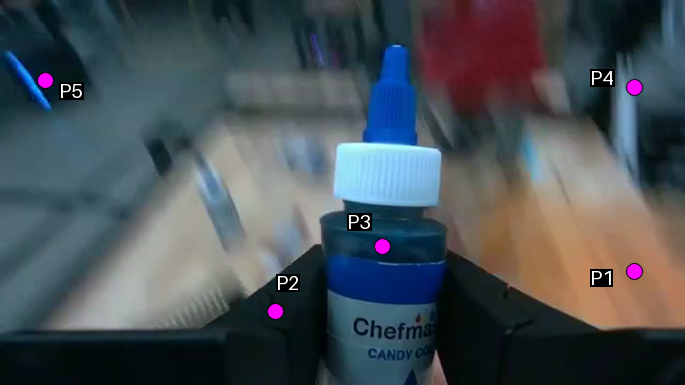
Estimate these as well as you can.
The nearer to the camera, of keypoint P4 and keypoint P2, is keypoint P2.
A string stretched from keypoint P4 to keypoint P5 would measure 391.5 cm.
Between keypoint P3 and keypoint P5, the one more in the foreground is keypoint P3.
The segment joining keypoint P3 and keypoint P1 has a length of 48.6 cm.
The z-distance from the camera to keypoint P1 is 41.3 cm.
